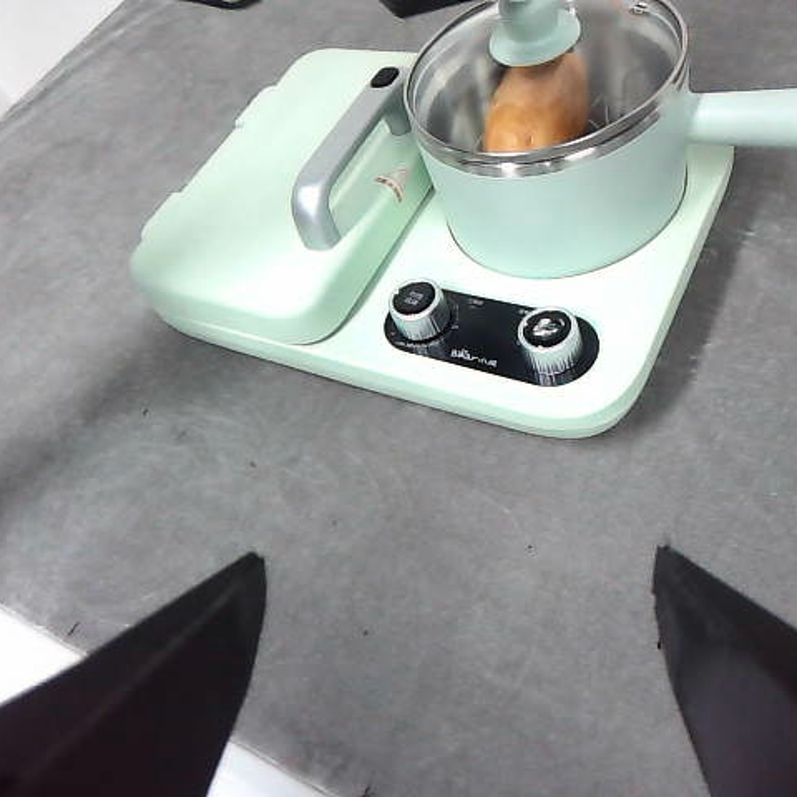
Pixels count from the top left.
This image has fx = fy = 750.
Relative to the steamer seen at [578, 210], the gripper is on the left.
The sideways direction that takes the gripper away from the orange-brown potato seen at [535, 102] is left.
